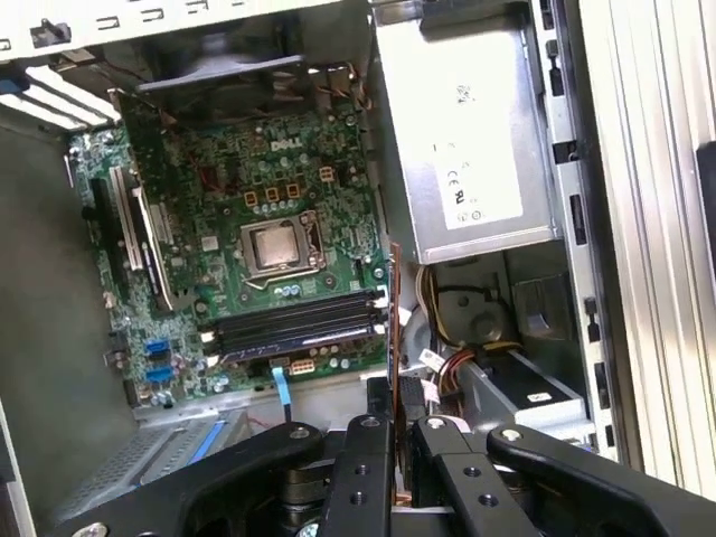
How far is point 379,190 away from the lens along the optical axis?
388 millimetres

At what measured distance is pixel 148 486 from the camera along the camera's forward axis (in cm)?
8.7

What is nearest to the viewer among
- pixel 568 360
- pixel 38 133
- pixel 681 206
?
pixel 568 360

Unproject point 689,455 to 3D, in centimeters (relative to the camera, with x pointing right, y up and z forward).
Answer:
(31.7, -17.5, 41.9)

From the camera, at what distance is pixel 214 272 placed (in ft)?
1.261

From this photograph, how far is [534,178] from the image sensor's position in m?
0.241

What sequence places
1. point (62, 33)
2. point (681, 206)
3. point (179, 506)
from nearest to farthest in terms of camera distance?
point (179, 506)
point (62, 33)
point (681, 206)

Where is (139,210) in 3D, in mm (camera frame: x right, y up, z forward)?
(-156, 44, 313)

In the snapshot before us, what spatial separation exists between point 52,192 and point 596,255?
389 mm

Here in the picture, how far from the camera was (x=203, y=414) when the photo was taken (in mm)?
402

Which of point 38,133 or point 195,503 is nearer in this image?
point 195,503

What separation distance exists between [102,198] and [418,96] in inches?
11.12

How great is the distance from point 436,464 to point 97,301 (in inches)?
14.49

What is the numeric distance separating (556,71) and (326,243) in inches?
8.64

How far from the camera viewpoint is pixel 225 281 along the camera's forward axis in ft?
1.263

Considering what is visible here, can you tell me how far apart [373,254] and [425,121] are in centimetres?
16.4

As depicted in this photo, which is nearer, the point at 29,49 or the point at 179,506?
the point at 179,506

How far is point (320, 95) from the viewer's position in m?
0.345

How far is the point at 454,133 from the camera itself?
0.782ft

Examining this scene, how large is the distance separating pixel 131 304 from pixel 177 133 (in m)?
0.153

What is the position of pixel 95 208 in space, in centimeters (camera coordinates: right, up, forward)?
(-22.4, 5.5, 37.4)

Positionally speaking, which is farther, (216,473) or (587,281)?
(587,281)

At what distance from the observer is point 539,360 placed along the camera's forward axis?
0.328 metres
